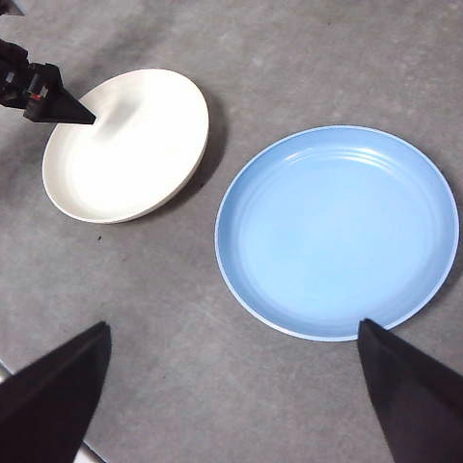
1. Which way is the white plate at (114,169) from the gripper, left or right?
left
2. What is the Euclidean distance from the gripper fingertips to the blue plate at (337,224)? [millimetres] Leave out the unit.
280
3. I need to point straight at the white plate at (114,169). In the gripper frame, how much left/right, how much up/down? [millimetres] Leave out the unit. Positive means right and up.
(-135, -41)
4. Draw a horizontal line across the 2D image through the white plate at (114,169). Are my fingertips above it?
no
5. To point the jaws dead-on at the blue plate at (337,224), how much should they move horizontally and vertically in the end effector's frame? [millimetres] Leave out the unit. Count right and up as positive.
(91, -63)
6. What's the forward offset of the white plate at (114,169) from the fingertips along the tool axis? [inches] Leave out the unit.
14.9
